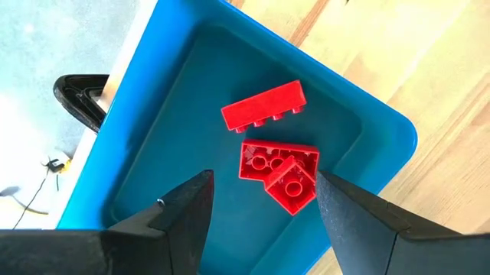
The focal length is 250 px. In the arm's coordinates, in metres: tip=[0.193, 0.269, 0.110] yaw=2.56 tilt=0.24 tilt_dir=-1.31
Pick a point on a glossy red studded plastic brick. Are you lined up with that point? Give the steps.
Glossy red studded plastic brick: at (289, 182)
Where the gripper would land: (282, 135)
Offset right in the image ≈ 0.008 m
Offset up in the image ≈ -0.029 m
Image right, in the arm's axes = (cos(yaw), sin(yaw)) = (cos(2.56), sin(2.56)) = (-0.836, 0.549)
Image up, in the arm's axes = (-sin(yaw), cos(yaw)) = (-0.549, -0.836)
Move = offset right · image right + offset up · image up = 0.008 · (-0.836, 0.549) + (-0.029) · (-0.549, -0.836) = (0.009, 0.029) m
Target = tip + move = (0.193, 0.269) + (0.009, 0.029) = (0.202, 0.298) m
Length of the move = √(0.009² + 0.029²) = 0.030 m
Lined up (within 0.02 m)? 0.030 ≥ 0.02, so no
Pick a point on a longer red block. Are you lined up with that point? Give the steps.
Longer red block: at (268, 105)
Where the gripper would land: (282, 135)
Offset right in the image ≈ -0.009 m
Offset up in the image ≈ 0.029 m
Image right, in the arm's axes = (cos(yaw), sin(yaw)) = (cos(2.56), sin(2.56)) = (-0.836, 0.549)
Image up, in the arm's axes = (-sin(yaw), cos(yaw)) = (-0.549, -0.836)
Move = offset right · image right + offset up · image up = -0.009 · (-0.836, 0.549) + 0.029 · (-0.549, -0.836) = (-0.008, -0.029) m
Target = tip + move = (0.193, 0.269) + (-0.008, -0.029) = (0.185, 0.240) m
Length of the move = √((-0.008)² + (-0.029)²) = 0.030 m
Lined up (within 0.02 m)? 0.030 ≥ 0.02, so no
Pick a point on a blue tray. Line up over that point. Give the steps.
Blue tray: at (210, 58)
Where the gripper would land: (282, 135)
Offset right in the image ≈ -0.065 m
Offset up in the image ≈ 0.070 m
Image right, in the arm's axes = (cos(yaw), sin(yaw)) = (cos(2.56), sin(2.56)) = (-0.836, 0.549)
Image up, in the arm's axes = (-sin(yaw), cos(yaw)) = (-0.549, -0.836)
Move = offset right · image right + offset up · image up = -0.065 · (-0.836, 0.549) + 0.070 · (-0.549, -0.836) = (0.016, -0.094) m
Target = tip + move = (0.193, 0.269) + (0.016, -0.094) = (0.209, 0.175) m
Length of the move = √(0.016² + (-0.094)²) = 0.095 m
Lined up already (within 0.02 m)? 0.095 ≥ 0.02, so no
